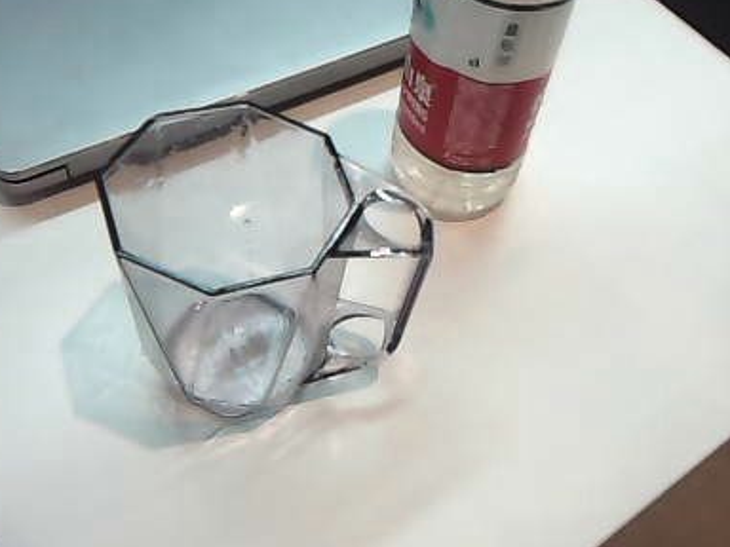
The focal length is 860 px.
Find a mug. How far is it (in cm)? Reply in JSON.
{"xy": [251, 238], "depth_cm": 33.0}
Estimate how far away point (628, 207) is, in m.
0.44
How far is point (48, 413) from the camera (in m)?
0.33
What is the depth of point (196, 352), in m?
0.29
